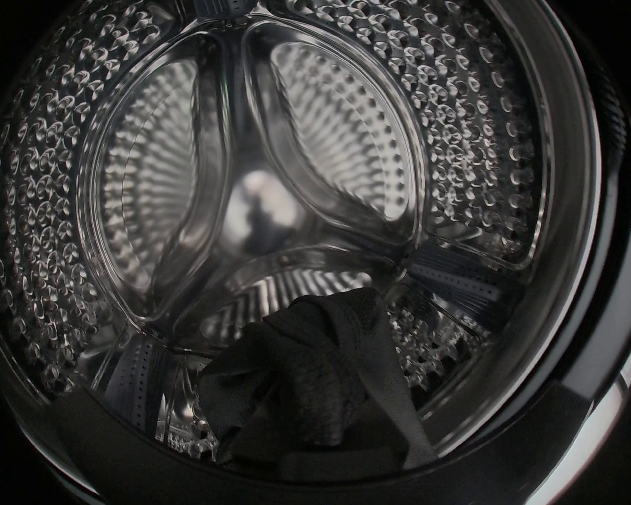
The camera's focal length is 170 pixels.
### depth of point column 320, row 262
around 8 inches

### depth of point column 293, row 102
around 5 inches

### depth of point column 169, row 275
around 6 inches

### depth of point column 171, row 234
around 6 inches

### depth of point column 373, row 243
around 10 inches

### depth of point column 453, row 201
around 8 inches

